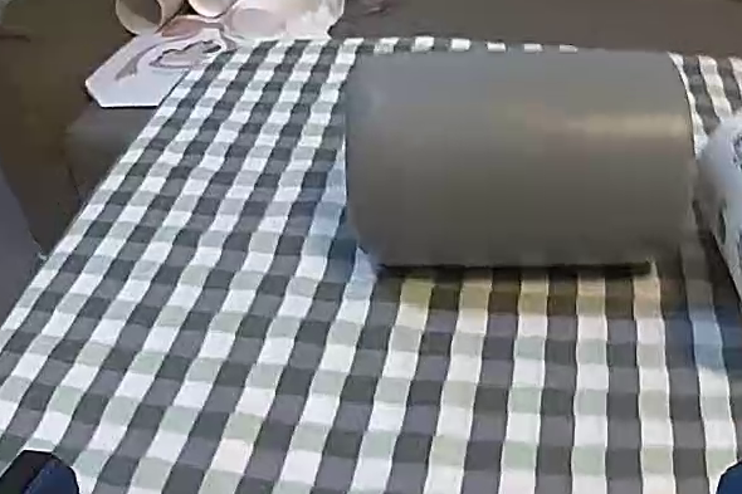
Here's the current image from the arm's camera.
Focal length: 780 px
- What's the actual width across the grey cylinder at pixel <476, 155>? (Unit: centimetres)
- roughly 6.5 cm
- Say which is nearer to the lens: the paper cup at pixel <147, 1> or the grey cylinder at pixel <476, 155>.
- the grey cylinder
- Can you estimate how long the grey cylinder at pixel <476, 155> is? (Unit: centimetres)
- roughly 10.1 cm
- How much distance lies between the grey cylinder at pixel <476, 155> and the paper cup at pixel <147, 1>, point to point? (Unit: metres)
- roughly 0.834 m
